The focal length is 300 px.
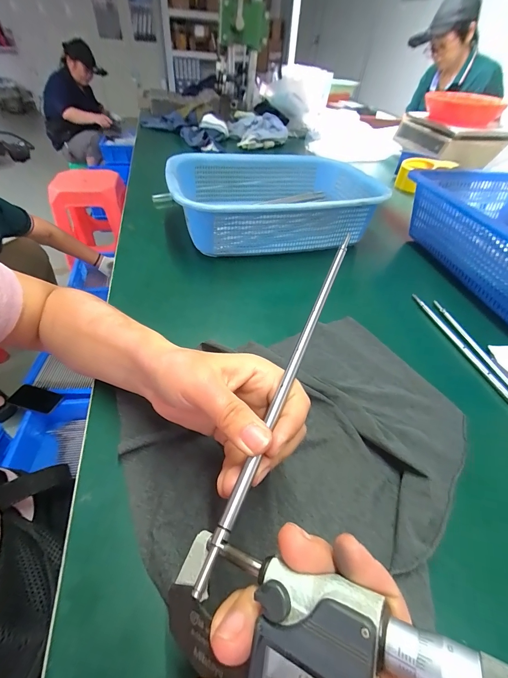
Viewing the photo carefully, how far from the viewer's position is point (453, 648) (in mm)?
92

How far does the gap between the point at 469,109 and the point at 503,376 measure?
2.718 ft

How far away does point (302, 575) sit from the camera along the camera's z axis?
117mm

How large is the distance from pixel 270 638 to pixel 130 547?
131mm

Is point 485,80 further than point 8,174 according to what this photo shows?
No

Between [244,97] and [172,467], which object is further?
[244,97]

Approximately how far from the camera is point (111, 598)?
180 millimetres

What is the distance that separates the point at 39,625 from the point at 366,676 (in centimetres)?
29.6

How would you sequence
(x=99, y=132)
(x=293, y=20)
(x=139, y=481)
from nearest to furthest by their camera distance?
(x=139, y=481), (x=293, y=20), (x=99, y=132)

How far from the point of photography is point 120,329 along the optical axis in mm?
242

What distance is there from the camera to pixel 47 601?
265mm

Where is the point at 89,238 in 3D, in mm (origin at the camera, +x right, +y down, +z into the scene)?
(-849, -517, 1540)

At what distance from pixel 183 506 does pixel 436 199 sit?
21.17 inches

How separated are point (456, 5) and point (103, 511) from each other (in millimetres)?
1618

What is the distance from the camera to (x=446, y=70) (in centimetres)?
139.1

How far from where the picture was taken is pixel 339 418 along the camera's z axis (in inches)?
10.87

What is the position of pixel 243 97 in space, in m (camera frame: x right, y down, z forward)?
(-0.040, -0.937, 1.158)

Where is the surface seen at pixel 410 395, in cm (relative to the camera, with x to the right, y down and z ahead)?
(15.7, 5.7, 30.0)

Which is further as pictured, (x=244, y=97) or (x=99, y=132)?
(x=99, y=132)

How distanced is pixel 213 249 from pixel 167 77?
2.562 meters

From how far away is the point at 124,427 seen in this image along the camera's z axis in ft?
0.848

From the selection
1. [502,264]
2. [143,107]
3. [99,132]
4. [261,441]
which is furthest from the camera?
[99,132]

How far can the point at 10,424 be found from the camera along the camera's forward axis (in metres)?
0.929
